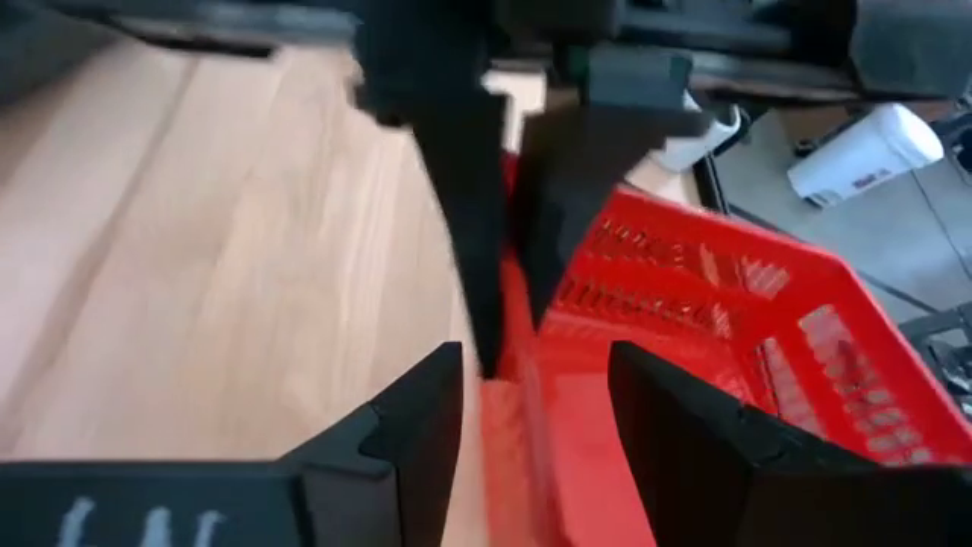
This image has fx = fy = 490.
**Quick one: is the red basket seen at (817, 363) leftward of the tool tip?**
No

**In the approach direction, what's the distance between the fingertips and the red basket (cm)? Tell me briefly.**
About 11 centimetres, forward only.

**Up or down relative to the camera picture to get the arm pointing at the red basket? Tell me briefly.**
Down, in its own frame.

